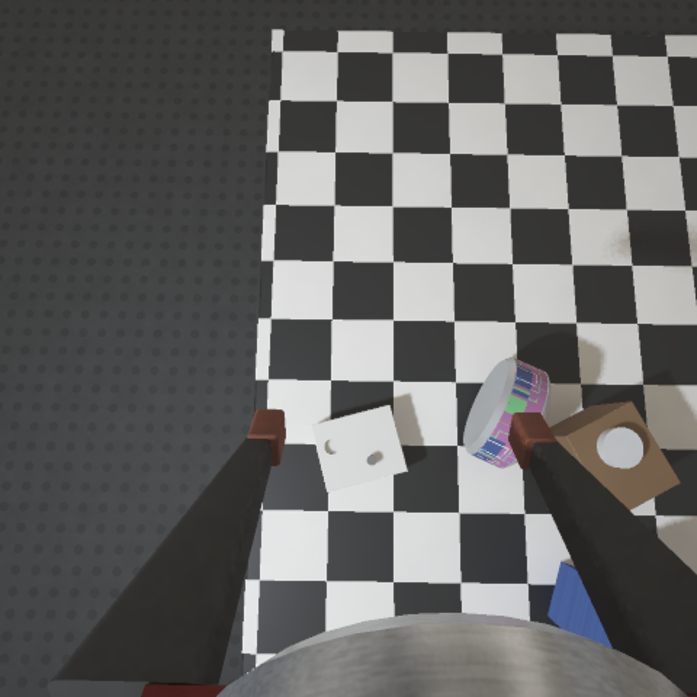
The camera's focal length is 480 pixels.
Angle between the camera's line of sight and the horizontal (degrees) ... 80°
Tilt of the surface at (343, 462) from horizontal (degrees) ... 0°
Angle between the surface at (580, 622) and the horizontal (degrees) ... 90°
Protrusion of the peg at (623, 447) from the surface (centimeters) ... 0.9 cm
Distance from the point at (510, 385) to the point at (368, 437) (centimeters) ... 12.3 cm
